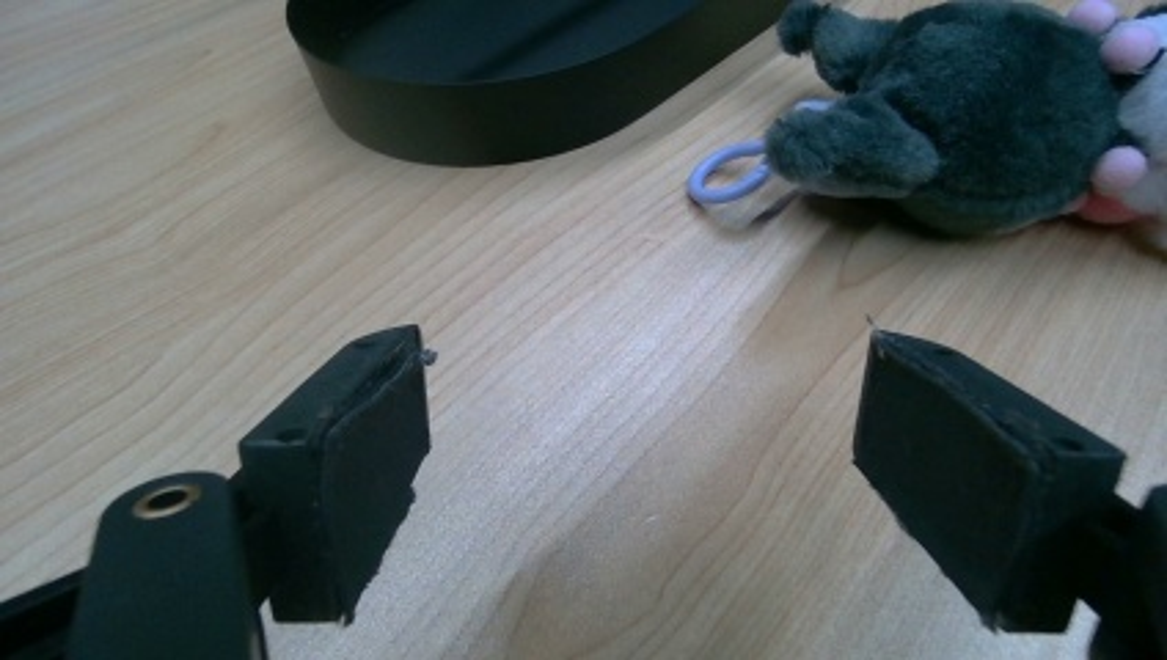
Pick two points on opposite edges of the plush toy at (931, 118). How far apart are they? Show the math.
Real size ≈ 7.8 cm
Edge pixels: (783, 118), (1116, 118)
Size in pixels = 1116 − 783 = 333 px
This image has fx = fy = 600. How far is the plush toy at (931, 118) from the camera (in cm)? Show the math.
Distance = focal length × real size ÷ size in pixels = 600 × 7.8 ÷ 333 = 14.1 cm
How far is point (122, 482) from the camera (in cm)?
14.1
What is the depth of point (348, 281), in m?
0.176
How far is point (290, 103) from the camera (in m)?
0.236
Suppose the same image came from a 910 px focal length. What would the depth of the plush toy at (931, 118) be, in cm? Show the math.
Distance = focal length × real size ÷ size in pixels = 910 × 7.8 ÷ 333 = 21.3 cm
